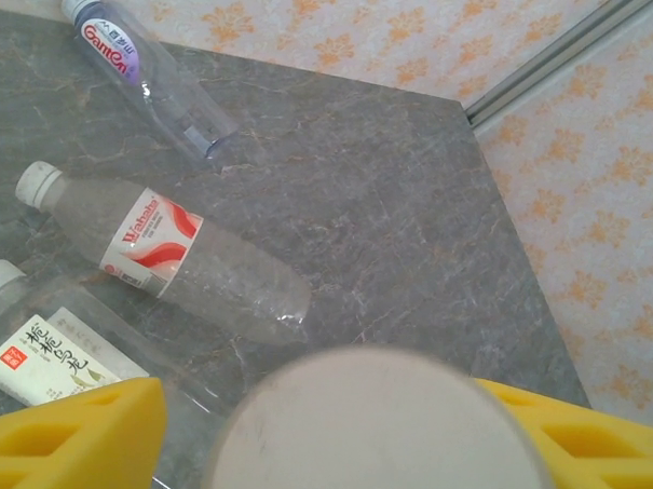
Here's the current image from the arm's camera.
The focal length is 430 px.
(1) Printing this photo line by line beginning at the top, would the red-white bottle at column 167, row 259 start printing earlier than the purple-labelled bottle at column 135, row 67?
Solution: no
(2) Does hugging the right side of the frame give more or less clearance from the purple-labelled bottle at column 135, row 67 than hugging the left side?
Solution: more
(3) If fog creeps into the image from the top edge, which of the red-white bottle at column 167, row 259 or the purple-labelled bottle at column 135, row 67 is swallowed first?
Solution: the purple-labelled bottle
(4) Does hugging the left side of the frame give more or less clearance from the purple-labelled bottle at column 135, row 67 than hugging the right side?
Solution: less
